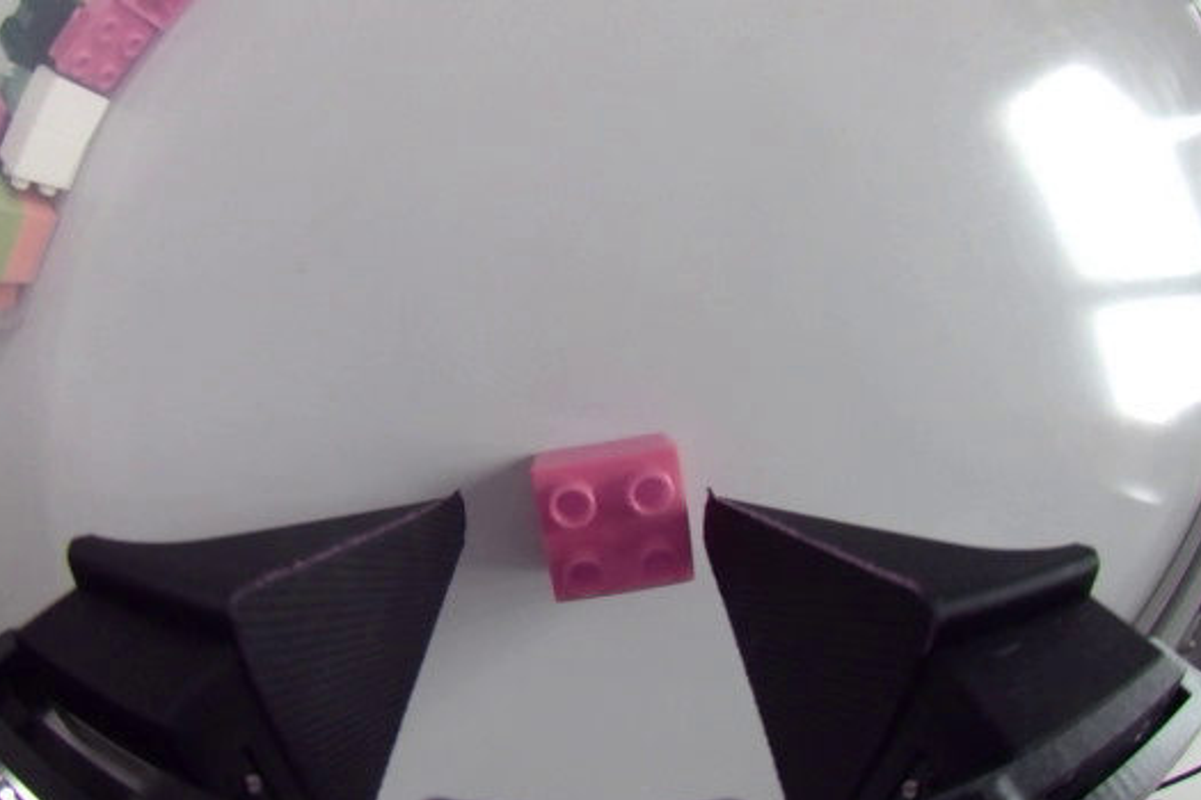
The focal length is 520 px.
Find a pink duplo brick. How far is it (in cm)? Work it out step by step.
Pixel: (607, 488)
Edge pixels: (542, 529), (684, 505)
Apparent size = √((684 - 542)² + (529 - 505)²) = 144 px
Actual size ≈ 3.0 cm
Depth = focal length · actual size / apparent size = 520 · 3.0 / 144 = 10.8 cm
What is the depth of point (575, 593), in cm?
10.4
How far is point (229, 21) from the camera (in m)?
0.12
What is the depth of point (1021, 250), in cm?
11.9
